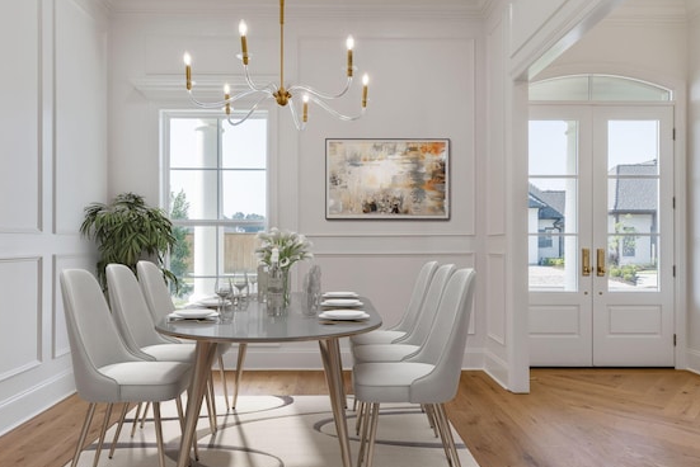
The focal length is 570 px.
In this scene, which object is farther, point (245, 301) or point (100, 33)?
point (100, 33)

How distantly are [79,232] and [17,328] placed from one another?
3.53ft

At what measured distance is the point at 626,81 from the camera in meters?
5.16

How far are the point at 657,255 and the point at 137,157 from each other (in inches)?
183

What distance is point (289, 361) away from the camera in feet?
16.5

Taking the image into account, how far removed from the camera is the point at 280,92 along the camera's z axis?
133 inches

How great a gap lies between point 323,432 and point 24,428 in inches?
70.3

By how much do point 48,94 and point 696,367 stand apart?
5527 millimetres

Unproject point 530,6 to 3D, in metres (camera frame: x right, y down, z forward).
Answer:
(1.24, -1.56, 3.99)

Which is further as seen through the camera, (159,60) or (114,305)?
(159,60)

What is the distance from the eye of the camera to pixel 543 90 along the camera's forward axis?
5.16 metres

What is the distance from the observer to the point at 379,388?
243cm

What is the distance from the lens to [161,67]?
5.01 metres

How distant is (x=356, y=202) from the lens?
16.6ft

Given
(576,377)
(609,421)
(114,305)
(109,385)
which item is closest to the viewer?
(109,385)

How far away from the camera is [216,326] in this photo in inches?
96.1

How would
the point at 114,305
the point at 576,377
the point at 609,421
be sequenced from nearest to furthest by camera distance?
the point at 114,305, the point at 609,421, the point at 576,377

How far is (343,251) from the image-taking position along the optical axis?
5.07 m

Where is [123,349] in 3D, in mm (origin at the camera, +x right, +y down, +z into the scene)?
(-1135, 583, 2848)

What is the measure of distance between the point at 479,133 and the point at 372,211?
3.85 ft

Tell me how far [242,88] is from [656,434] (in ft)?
13.0

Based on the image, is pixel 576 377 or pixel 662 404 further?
pixel 576 377

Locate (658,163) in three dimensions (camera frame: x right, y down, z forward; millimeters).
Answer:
(2711, -619, 5095)
